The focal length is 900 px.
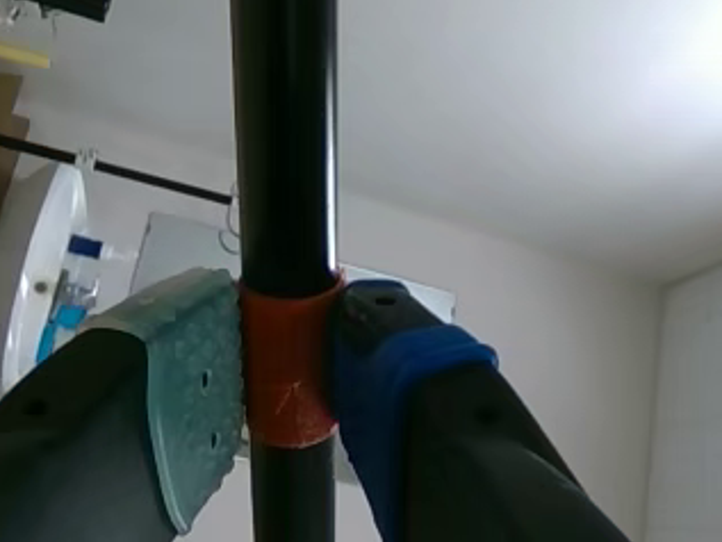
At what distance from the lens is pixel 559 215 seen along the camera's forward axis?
2.61 meters

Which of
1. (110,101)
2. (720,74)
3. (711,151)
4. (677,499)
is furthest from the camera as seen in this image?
(677,499)

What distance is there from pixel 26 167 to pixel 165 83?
18.65 inches

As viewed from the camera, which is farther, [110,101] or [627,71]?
[110,101]

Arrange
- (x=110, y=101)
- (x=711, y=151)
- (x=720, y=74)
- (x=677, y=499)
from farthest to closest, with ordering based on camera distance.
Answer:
(x=677, y=499), (x=110, y=101), (x=711, y=151), (x=720, y=74)

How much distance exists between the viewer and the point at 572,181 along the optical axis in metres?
2.38

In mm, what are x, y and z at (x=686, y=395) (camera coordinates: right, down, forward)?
(1005, 384, 2734)

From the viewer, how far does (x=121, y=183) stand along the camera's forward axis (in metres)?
2.53

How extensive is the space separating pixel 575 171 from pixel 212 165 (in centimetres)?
102.5

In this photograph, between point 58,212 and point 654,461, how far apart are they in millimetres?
1933

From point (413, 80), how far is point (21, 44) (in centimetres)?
94.7

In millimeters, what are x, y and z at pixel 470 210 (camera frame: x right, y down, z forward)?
(326, -180, 2672)

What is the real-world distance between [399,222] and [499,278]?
14.75 inches

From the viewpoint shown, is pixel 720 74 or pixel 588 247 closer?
pixel 720 74

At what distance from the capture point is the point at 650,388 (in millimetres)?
2921

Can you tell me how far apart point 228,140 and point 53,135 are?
481 mm

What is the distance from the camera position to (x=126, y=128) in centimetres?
250.9

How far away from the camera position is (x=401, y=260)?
8.935 ft

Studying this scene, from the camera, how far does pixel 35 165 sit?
2.40 metres

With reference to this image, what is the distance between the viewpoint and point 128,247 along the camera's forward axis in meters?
2.49

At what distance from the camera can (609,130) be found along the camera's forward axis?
209.4 cm

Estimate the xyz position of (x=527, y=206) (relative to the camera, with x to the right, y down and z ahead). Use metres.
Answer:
(0.478, -0.186, 2.572)
